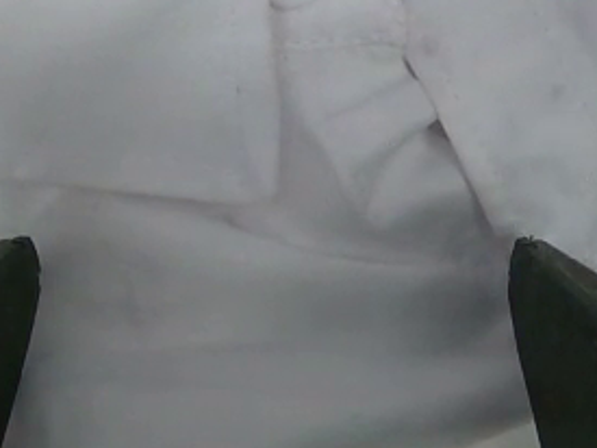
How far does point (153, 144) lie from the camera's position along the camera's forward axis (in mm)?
140

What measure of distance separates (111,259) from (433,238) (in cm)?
5.6

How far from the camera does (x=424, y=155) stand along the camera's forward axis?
15.5 cm

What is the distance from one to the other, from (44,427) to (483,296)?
79 millimetres

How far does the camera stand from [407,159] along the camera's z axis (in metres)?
0.154

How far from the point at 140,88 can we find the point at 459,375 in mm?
74

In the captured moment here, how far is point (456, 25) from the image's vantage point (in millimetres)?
150

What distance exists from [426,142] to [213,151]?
40 millimetres

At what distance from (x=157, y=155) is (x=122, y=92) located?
0.012 metres

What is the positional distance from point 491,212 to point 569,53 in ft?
0.105

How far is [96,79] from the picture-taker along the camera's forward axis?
136mm

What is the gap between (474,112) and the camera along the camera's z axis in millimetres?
154

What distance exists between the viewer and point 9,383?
5.52 inches

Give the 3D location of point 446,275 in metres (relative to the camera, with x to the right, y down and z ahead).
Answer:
(0.026, 0.009, 0.151)

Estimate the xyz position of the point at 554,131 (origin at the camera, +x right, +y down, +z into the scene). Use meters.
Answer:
(0.047, -0.017, 0.155)

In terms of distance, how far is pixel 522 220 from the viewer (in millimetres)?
157

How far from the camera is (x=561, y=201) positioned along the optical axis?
0.158 metres

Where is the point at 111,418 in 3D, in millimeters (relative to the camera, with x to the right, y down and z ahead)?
(-32, 33, 149)
